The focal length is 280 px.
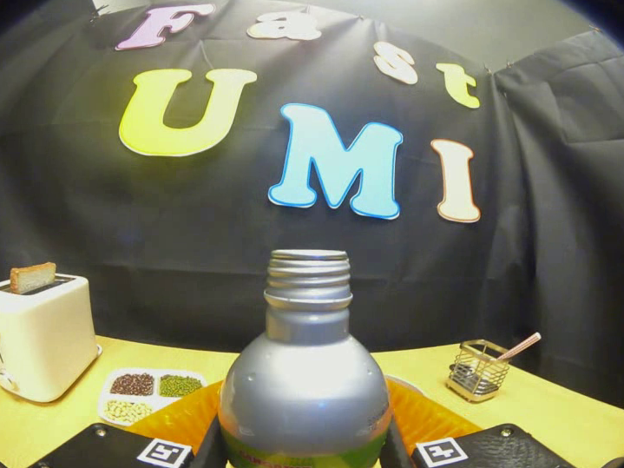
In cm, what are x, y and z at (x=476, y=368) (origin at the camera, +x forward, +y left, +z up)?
(36.4, -27.7, -24.5)

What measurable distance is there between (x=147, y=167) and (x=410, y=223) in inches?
25.16

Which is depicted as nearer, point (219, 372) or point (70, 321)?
point (70, 321)

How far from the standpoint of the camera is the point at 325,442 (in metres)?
0.06

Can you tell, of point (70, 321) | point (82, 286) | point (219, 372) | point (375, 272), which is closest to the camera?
point (70, 321)

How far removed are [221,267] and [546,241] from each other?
965mm

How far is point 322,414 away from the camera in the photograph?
2.66 inches

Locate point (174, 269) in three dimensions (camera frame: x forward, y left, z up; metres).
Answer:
(0.525, 0.277, -0.076)

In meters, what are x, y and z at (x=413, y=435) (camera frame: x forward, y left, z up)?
(0.073, -0.038, -0.081)

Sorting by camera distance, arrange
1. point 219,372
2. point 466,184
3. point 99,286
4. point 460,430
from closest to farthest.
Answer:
1. point 460,430
2. point 219,372
3. point 99,286
4. point 466,184

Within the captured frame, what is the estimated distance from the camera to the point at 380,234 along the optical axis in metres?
0.67

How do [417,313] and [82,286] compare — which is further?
[417,313]

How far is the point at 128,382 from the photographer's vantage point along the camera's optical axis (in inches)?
11.11

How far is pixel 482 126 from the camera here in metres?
0.87

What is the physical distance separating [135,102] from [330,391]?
0.74 meters

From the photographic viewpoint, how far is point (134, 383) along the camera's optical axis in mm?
284

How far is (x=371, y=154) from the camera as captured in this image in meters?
0.68

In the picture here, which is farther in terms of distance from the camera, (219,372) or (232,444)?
(219,372)

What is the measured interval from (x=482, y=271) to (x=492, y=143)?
1.825 ft

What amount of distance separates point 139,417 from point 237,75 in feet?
2.61

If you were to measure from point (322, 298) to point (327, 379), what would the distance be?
2.9cm

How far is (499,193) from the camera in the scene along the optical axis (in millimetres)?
848

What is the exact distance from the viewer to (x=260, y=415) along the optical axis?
2.72 inches
